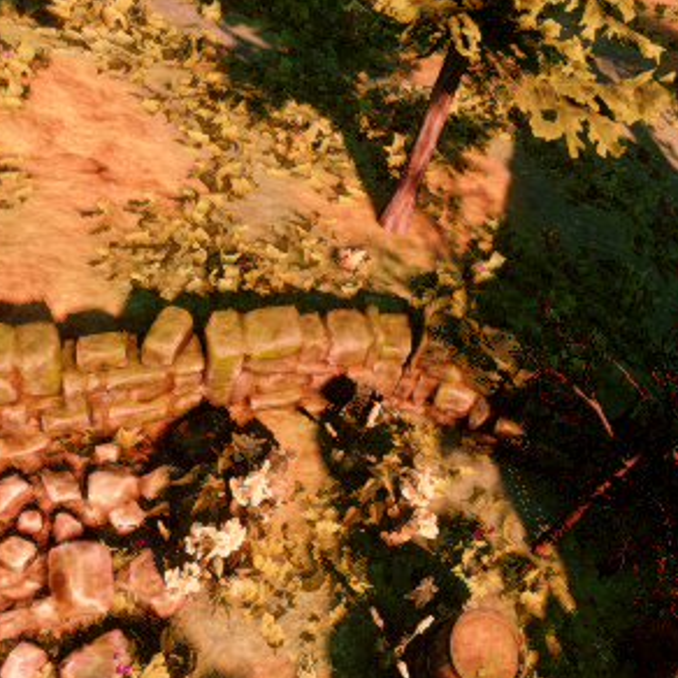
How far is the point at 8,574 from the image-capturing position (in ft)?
19.7

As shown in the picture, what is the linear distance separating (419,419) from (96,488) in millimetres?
3237

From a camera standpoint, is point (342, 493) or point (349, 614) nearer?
point (349, 614)

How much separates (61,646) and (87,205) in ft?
15.8

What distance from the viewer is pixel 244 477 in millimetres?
6382

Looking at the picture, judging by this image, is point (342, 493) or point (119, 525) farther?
point (342, 493)

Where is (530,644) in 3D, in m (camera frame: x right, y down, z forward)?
(1.78, 2.76, 6.78)

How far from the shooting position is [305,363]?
7.07 meters

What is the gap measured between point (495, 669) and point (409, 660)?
904 millimetres

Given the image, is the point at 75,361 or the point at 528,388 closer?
the point at 75,361

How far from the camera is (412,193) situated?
9.48 meters

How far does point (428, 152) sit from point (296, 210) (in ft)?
6.22

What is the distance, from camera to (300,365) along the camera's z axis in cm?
707

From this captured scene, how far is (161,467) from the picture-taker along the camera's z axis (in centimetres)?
663

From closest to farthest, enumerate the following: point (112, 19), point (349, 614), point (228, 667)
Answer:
point (228, 667)
point (349, 614)
point (112, 19)

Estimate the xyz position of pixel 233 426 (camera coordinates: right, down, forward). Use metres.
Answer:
(-0.95, 0.80, 7.40)

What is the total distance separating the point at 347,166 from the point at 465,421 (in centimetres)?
455

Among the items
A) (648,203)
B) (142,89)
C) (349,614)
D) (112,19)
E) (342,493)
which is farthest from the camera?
(648,203)

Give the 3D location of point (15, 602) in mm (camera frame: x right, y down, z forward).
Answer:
(-2285, 1885, 5967)

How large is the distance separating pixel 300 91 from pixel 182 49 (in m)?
1.83

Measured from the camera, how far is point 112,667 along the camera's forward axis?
5734mm

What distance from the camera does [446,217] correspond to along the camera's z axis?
409 inches

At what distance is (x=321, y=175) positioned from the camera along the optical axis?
10335 mm
